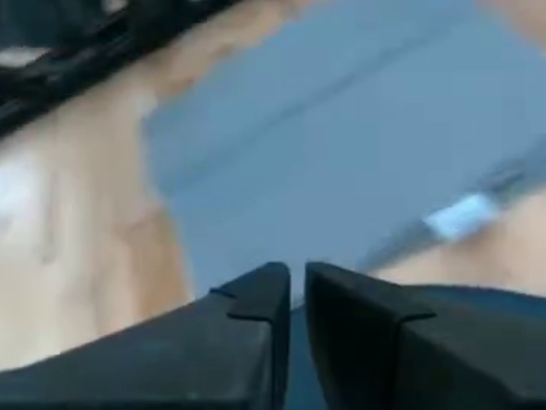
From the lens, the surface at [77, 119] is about 17 inches away.
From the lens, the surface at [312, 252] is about 10 inches away.
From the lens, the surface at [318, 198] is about 11 inches away.
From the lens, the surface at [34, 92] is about 18 inches away.
